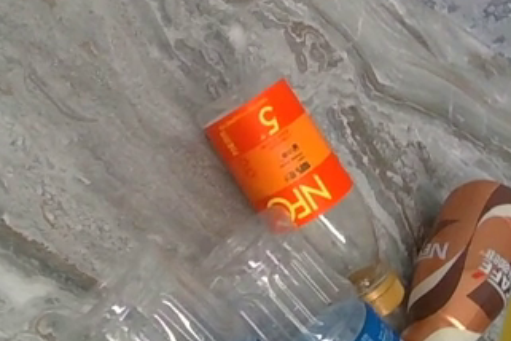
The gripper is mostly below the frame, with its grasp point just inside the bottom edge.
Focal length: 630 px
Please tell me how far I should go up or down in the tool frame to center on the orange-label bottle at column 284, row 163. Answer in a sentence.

For the arm to point straight at the orange-label bottle at column 284, row 163, its up/down shift in the gripper's own frame is 116 mm down.

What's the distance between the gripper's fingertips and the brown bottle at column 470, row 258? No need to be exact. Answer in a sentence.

The brown bottle at column 470, row 258 lies roughly 354 mm from the fingertips.

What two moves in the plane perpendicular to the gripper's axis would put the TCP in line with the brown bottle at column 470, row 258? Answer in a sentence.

The in-plane displacement from the gripper axis to the brown bottle at column 470, row 258 amounts to 178 mm right and 191 mm down.

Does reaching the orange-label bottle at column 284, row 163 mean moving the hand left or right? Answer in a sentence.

Aligning the TCP with the orange-label bottle at column 284, row 163 requires a shift to the right.

